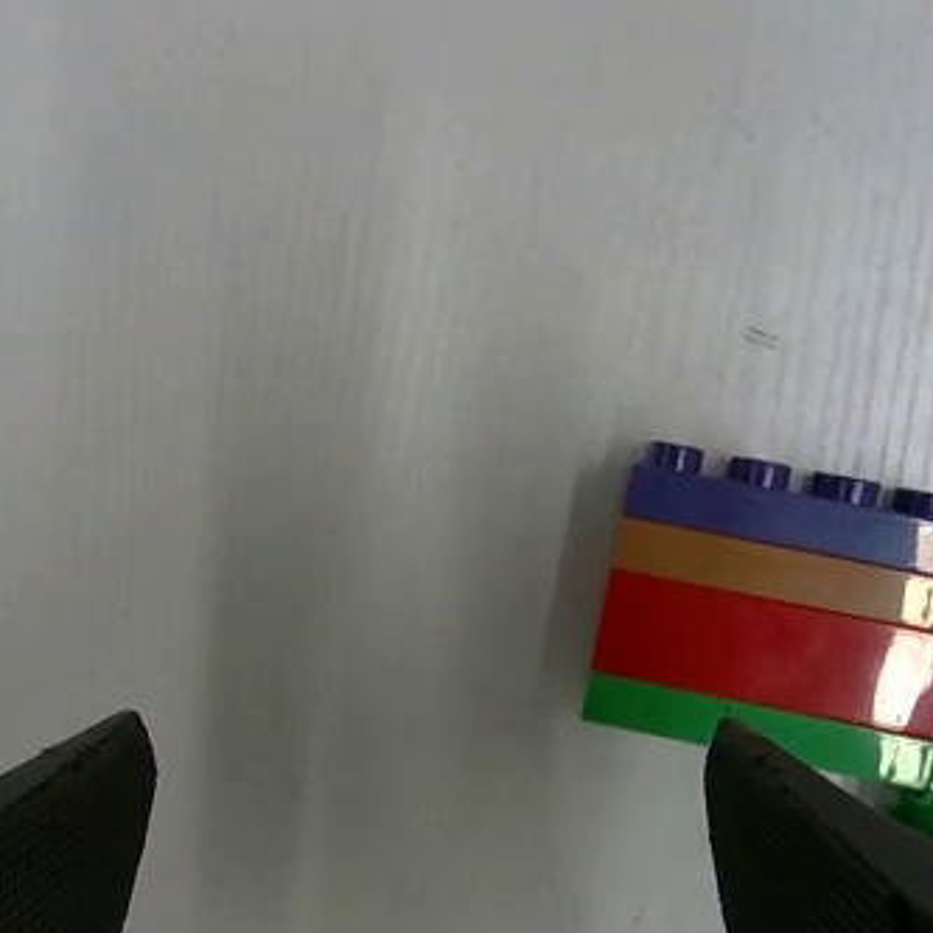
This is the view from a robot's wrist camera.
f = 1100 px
Q: So is the smaller green brick located at x=643, y=707 left of the fingers, or right of them?
A: right
Q: How far must the end effector move forward until its tips are level with the smaller green brick located at x=643, y=707? Use cm. Roughly is fine.
A: 3
Q: The purple brick located at x=699, y=502: still ahead of the fingertips after they advance 9 centimeters in the direction they face?
A: No
Q: sideways move needed to align with the purple brick located at x=699, y=502? Use cm. Roughly is fine. Positive means right.
A: +5
